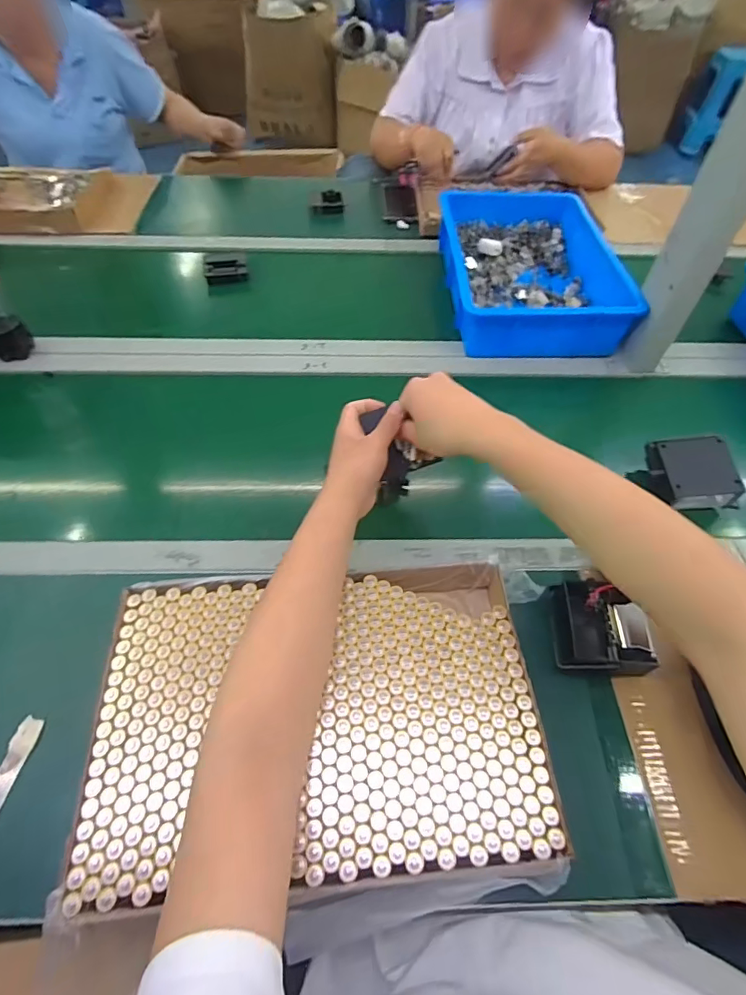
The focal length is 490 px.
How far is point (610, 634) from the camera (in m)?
0.487
